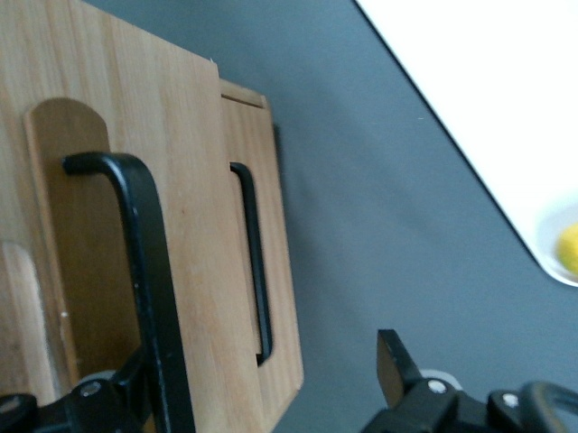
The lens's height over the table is 36.2 cm.
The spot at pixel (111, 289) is 26.9 cm above the table.
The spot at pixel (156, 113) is 22.7 cm above the table.
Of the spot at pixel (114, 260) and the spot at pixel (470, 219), the spot at pixel (114, 260) is higher.
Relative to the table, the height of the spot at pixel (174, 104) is 21.4 cm.
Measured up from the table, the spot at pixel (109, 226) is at 26.5 cm.
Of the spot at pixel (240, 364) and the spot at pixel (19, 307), the spot at pixel (19, 307) is higher.
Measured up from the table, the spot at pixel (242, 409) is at 20.0 cm.
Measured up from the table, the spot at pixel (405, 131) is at 0.0 cm.
